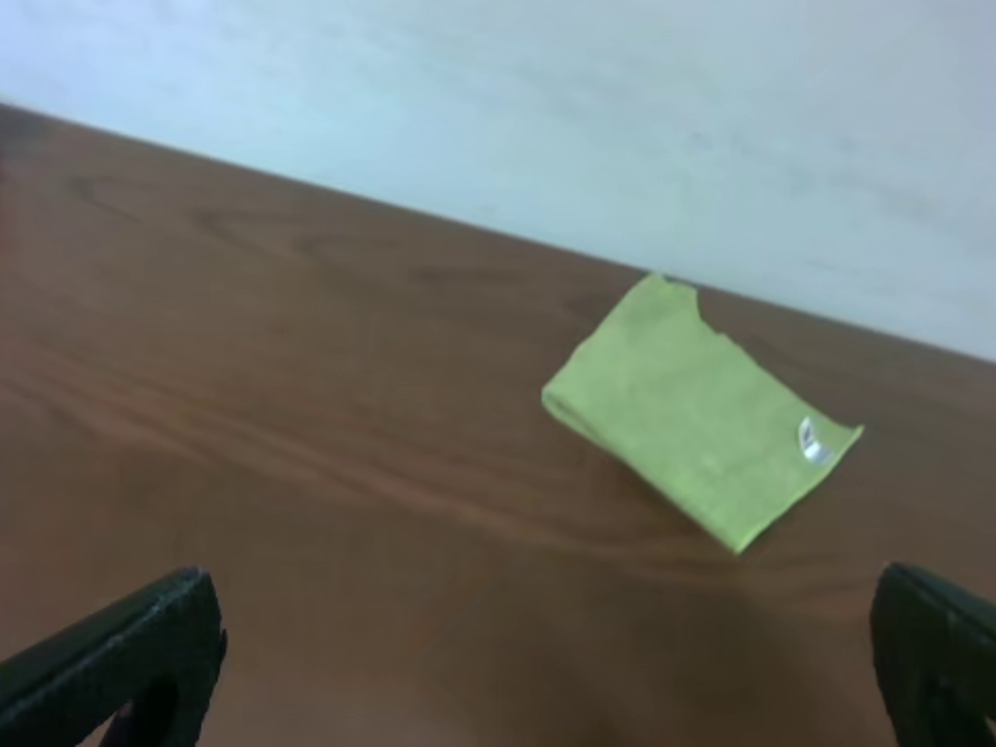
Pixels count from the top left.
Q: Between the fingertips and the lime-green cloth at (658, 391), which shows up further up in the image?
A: In the image, the lime-green cloth at (658, 391) appears further up.
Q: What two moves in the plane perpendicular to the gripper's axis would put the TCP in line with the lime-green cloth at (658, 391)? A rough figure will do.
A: Shift 0.09 m to the right and 0.15 m down.
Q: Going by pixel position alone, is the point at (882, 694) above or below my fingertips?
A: The point at (882, 694) appears below the fingertips in the picture.
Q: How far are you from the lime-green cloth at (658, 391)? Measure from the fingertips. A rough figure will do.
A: The gap is 0.41 m.
